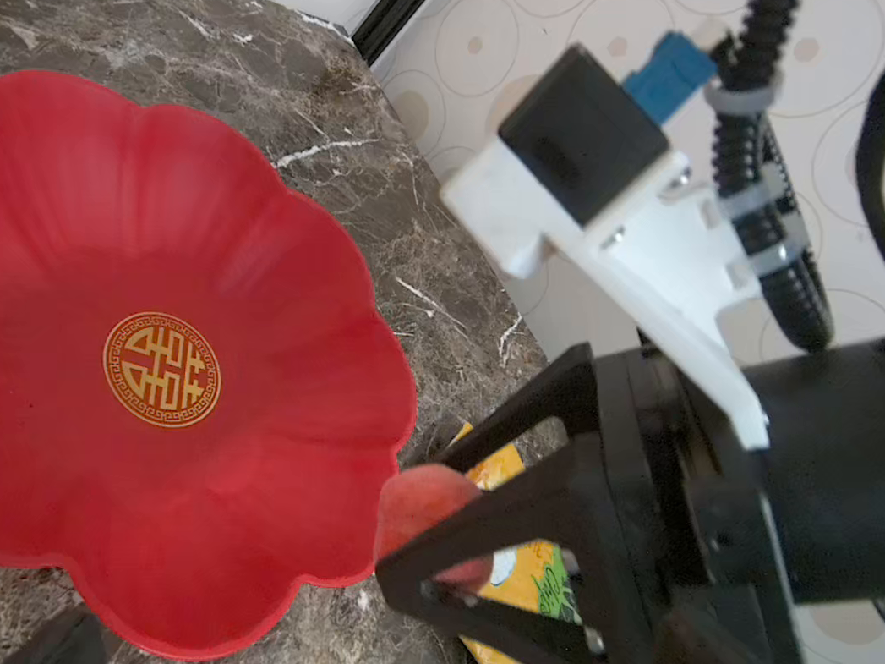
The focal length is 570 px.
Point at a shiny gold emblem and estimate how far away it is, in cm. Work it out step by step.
Location: (159, 355)
Endpoints: (117, 324), (207, 415)
Size in pixels = sqrt((207 - 117)**2 + (415 - 324)**2) = 128 px
Physical size ~ 6.0 cm
Distance from the camera = focal length * physical size / size in pixels = 570 * 6.0 / 128 = 26.7 cm
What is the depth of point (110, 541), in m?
0.21
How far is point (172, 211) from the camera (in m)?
0.32
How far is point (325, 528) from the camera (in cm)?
26.2
